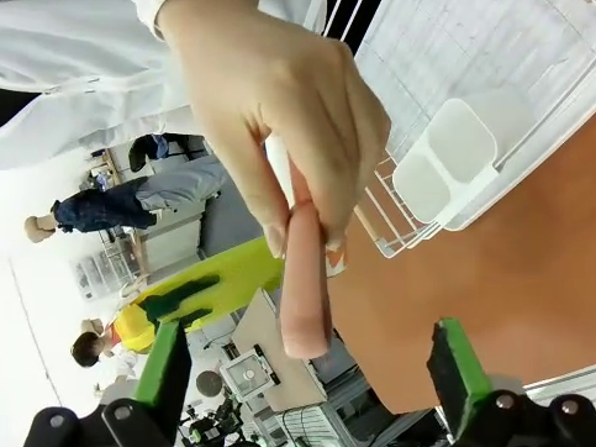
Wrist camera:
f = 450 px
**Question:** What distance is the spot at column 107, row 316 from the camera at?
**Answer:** 5.552 metres

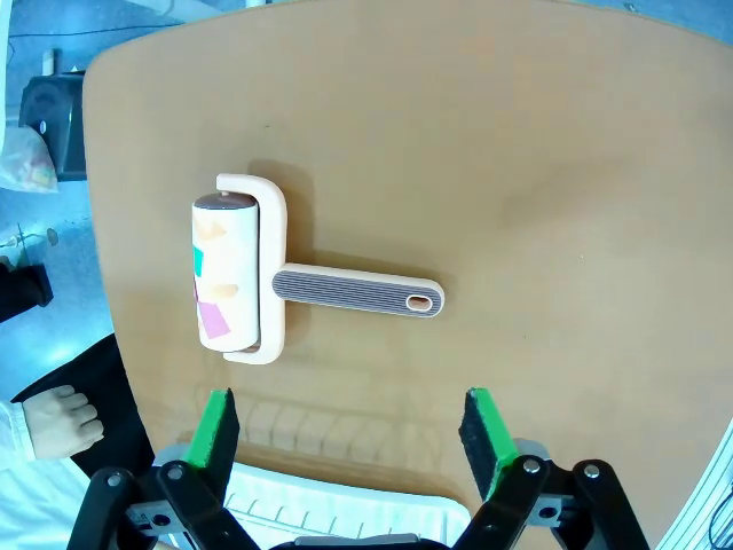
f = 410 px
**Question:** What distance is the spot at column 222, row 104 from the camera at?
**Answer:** 0.272 metres

